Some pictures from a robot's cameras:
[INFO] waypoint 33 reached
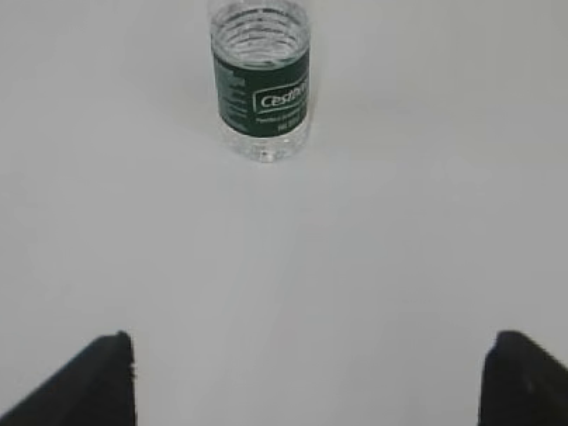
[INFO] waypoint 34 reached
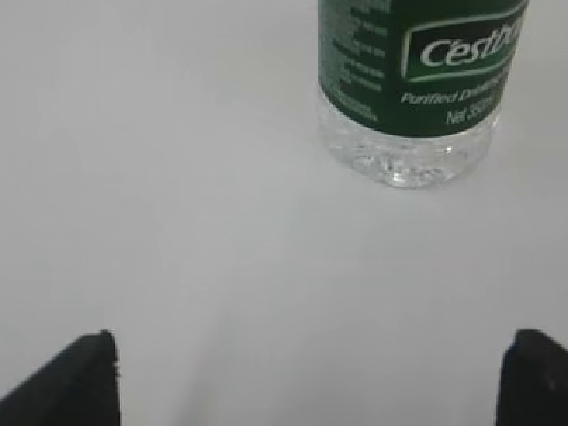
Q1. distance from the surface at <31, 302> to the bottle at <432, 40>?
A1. 13.2 centimeters

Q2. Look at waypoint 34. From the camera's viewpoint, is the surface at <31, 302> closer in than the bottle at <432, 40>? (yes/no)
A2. no

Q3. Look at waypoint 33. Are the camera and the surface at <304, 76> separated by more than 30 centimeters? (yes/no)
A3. yes

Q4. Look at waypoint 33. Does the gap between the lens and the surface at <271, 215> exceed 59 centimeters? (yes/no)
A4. no

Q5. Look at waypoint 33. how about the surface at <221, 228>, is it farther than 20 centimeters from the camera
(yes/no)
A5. yes

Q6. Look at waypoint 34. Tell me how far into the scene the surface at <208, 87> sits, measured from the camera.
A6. 25.5 centimeters

